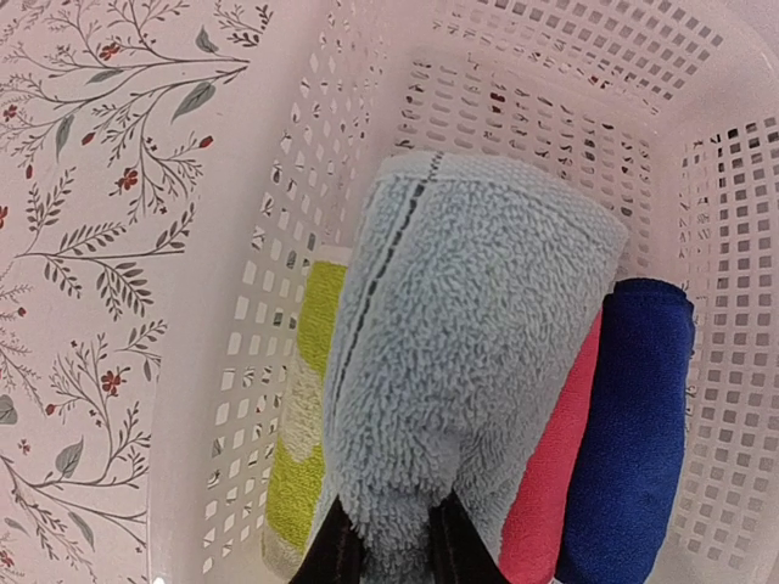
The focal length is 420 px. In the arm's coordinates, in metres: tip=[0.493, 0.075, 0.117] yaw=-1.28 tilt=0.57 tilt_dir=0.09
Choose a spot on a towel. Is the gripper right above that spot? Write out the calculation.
Towel: pixel (628, 462)
Where the gripper would land: (368, 420)
Gap right in the image ≈ 0.107 m
Gap up in the image ≈ -0.019 m
Image right, in the arm's axes = (cos(yaw), sin(yaw)) = (cos(-1.28), sin(-1.28)) = (0.287, -0.958)
Image up, in the arm's axes = (-sin(yaw), cos(yaw)) = (0.958, 0.287)
Move = gap right * image right + gap up * image up = 0.107 * (0.287, -0.958) + (-0.019) * (0.958, 0.287) = (0.013, -0.108) m
Goal = tip + move = (0.493, 0.075) + (0.013, -0.108) = (0.506, -0.033) m
Length of the move = sqrt(0.013^2 + (-0.108)^2) = 0.109 m
Lined up (within 0.02 m)? 0.109 >= 0.02, so no
